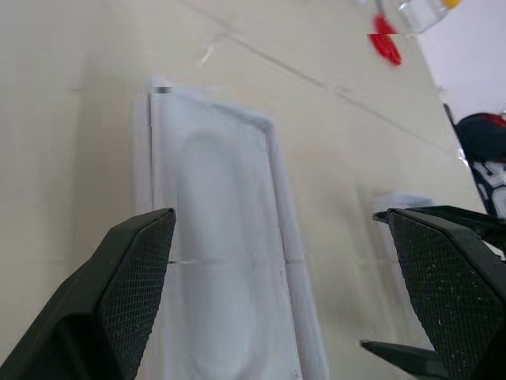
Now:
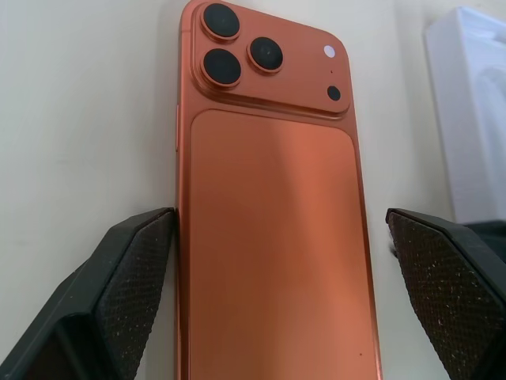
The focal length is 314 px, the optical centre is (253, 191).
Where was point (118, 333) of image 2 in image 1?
on the gripper
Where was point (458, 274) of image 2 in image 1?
on the gripper
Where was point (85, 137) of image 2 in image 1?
out of view
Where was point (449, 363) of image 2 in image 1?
on the gripper
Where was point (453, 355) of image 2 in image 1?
on the gripper
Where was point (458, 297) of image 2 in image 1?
on the gripper
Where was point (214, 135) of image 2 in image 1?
out of view
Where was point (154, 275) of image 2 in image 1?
on the gripper
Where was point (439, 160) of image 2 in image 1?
hidden
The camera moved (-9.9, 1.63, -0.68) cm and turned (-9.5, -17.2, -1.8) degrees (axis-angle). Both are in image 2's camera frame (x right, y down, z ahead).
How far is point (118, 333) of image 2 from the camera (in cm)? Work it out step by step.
Same point in image 1: it moves with the camera, so can't triangulate
Depth: about 6.1 cm
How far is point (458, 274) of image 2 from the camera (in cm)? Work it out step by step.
Same point in image 1: it moves with the camera, so can't triangulate
Depth: about 6.6 cm
